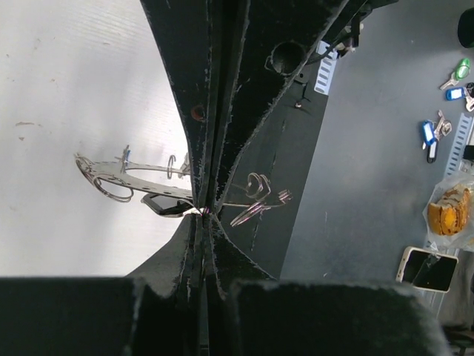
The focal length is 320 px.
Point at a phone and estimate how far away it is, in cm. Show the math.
Location: (426, 270)
Endpoints: (422, 288), (431, 252)
Size in the image = √((431 - 422)² + (288 - 252)²) = 37 px
True size ≈ 7.6 cm
Depth = focal length · true size / size in the image = 320 · 7.6 / 37 = 65.7 cm
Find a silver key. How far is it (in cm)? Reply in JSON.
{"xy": [452, 81], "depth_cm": 60.0}
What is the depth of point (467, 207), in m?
0.610
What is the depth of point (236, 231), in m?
0.469
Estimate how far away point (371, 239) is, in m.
0.581
